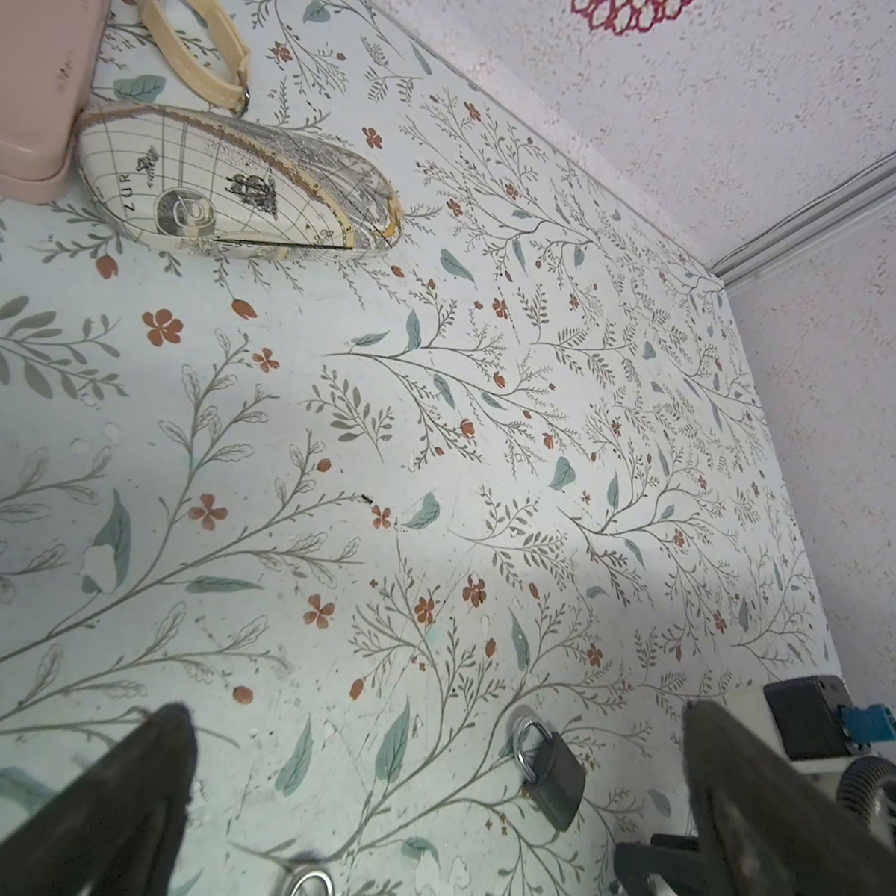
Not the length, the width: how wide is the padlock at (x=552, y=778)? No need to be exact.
3 cm.
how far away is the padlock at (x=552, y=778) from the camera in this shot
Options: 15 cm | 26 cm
26 cm
